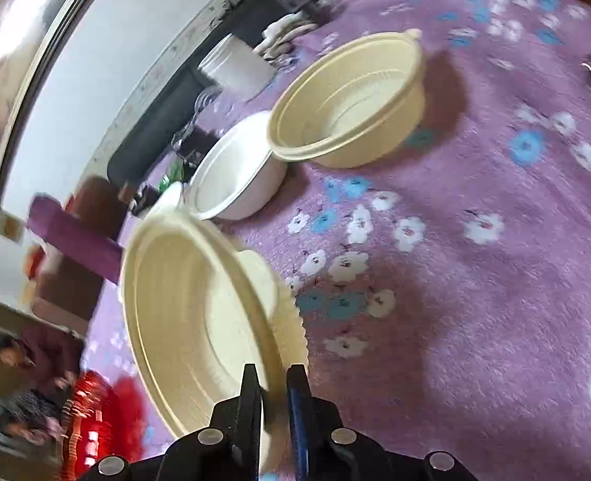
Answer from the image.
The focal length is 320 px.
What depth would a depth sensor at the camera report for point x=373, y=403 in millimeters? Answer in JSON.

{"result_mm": 141}

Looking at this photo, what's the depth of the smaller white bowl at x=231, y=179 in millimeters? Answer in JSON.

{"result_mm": 355}

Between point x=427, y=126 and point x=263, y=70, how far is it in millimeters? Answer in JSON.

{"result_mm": 375}

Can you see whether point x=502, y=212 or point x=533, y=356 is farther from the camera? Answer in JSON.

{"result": "point x=502, y=212"}

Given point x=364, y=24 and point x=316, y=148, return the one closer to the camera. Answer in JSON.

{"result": "point x=316, y=148"}

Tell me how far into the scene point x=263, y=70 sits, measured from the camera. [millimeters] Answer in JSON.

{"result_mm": 491}

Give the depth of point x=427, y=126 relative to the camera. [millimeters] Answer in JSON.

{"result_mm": 213}

